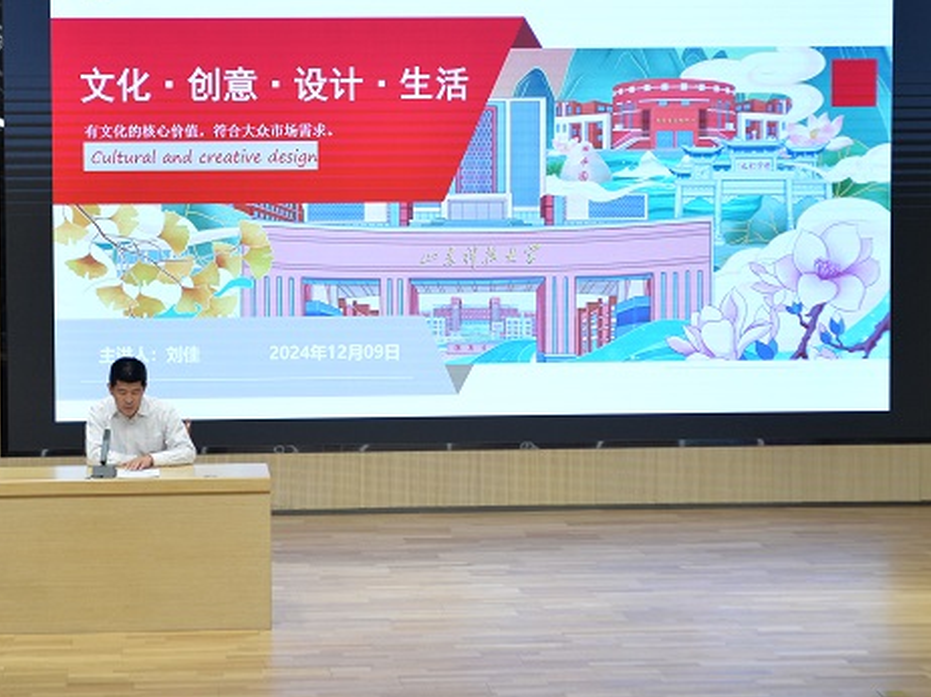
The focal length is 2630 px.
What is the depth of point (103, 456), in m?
12.711
